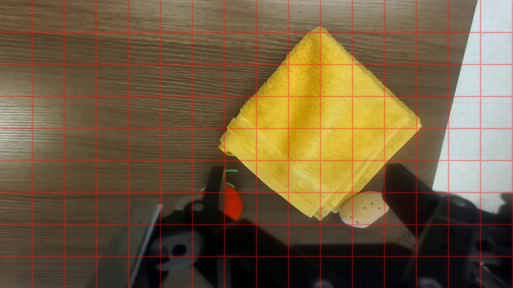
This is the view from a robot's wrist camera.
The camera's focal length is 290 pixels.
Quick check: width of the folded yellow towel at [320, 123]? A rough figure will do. 18 cm
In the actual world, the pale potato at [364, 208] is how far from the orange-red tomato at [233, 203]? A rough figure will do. 17 cm
